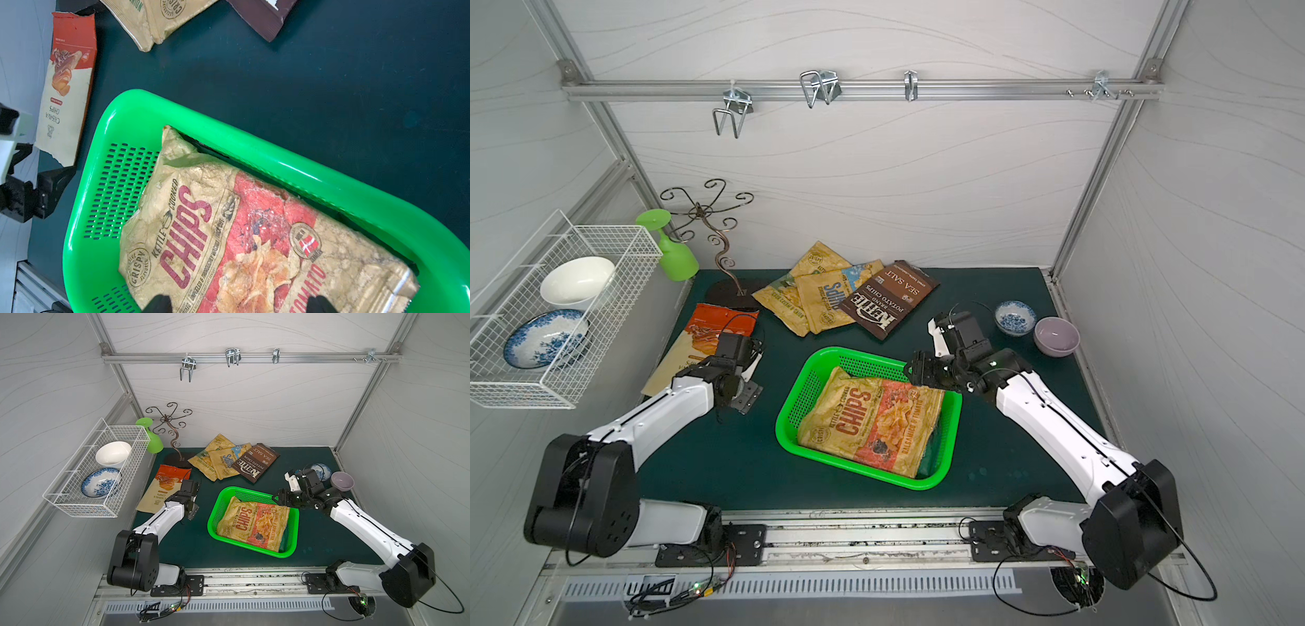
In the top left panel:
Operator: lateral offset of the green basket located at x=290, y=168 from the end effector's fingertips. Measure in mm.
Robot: Right 38 millimetres.
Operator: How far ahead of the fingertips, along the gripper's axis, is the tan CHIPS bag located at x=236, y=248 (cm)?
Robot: Roughly 11.6 centimetres.
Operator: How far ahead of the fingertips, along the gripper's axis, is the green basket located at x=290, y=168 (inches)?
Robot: Roughly 3.4 inches.
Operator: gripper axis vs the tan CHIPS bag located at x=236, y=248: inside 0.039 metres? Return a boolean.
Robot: False
